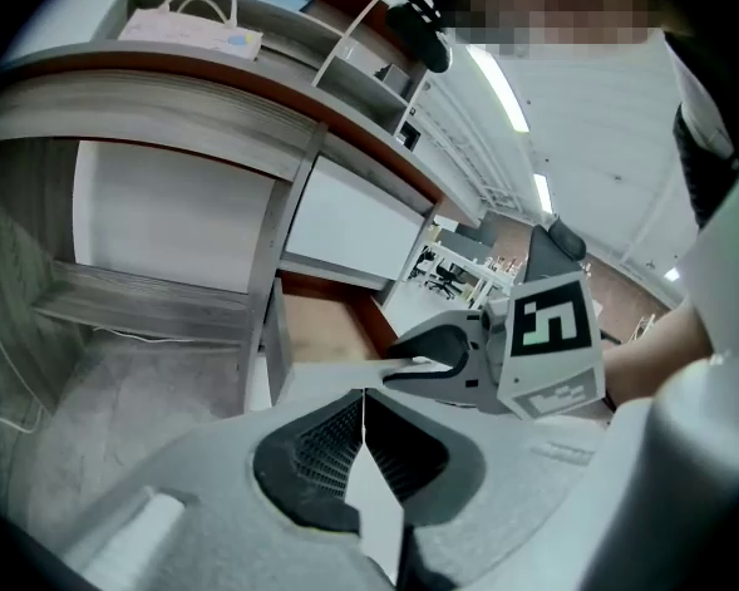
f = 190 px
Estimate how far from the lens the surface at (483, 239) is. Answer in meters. approximately 2.124 m
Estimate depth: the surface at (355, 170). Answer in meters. approximately 0.216 m
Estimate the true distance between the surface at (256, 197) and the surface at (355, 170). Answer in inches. approximately 12.3 in
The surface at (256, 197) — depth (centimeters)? approximately 38.4 cm
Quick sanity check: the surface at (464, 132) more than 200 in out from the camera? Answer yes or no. no
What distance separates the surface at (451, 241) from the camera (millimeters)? approximately 2398 mm
